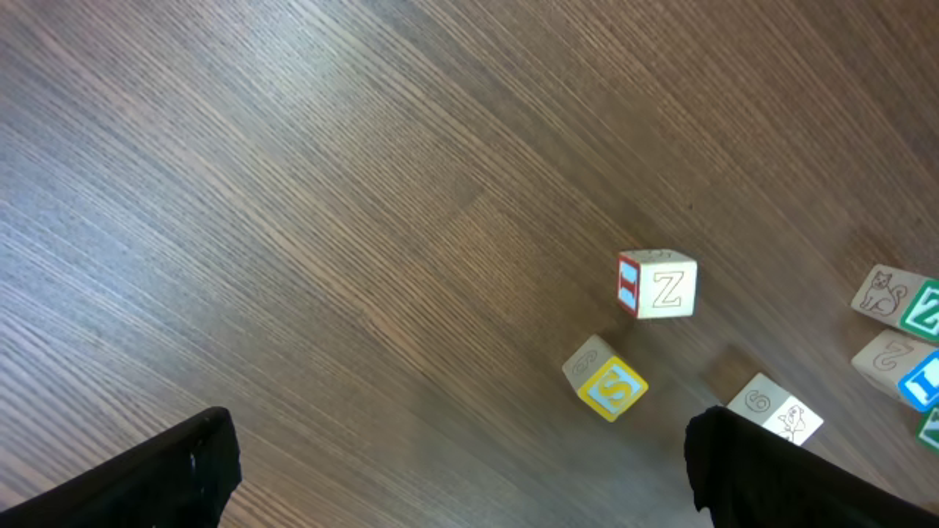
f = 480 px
Copying the photo's arrangement of the yellow cube seen at (608, 383) and the pale wooden cube seen at (765, 402) onto a shelf, which side would the pale wooden cube seen at (765, 402) occupy, right or left?
Right.

If something is placed just right of the pale wooden cube seen at (765, 402) in the picture, is it on the side of the pale wooden cube seen at (765, 402) that faces the yellow cube seen at (608, 383)?
No.

